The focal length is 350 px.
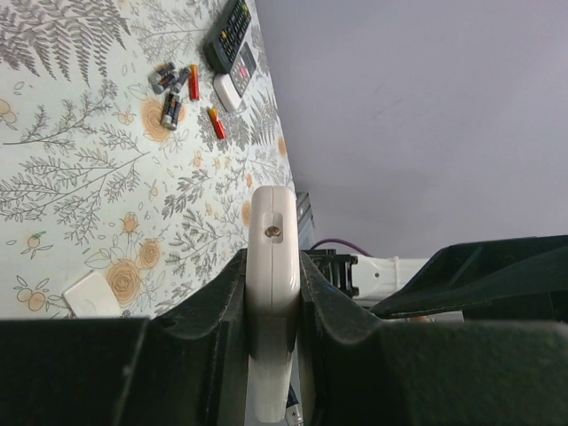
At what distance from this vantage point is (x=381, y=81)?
26.20 inches

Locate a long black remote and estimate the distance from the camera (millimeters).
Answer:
(229, 31), 487 millimeters

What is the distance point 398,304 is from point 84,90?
294 mm

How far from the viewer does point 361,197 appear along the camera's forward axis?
779 mm

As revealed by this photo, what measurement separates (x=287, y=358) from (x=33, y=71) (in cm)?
27.5

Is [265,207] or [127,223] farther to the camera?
[127,223]

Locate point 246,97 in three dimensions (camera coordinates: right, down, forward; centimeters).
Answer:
(-5.1, -19.6, 57.2)

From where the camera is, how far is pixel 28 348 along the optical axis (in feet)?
0.105

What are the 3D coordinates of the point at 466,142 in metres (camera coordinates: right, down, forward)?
(0.363, -0.142, 0.662)

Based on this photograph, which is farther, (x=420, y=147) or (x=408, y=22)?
(x=420, y=147)

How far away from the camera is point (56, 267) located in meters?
0.257

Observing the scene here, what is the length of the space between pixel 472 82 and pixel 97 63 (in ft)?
1.990

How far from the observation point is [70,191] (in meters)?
0.272

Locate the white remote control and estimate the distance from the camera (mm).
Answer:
(272,257), 106 mm

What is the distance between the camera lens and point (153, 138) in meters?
0.364

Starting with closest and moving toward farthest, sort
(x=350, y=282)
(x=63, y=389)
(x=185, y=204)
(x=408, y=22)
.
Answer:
(x=63, y=389) < (x=185, y=204) < (x=350, y=282) < (x=408, y=22)

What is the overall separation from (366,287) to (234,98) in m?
0.332

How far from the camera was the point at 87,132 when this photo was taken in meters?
0.290

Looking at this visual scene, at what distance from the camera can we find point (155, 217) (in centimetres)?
35.9
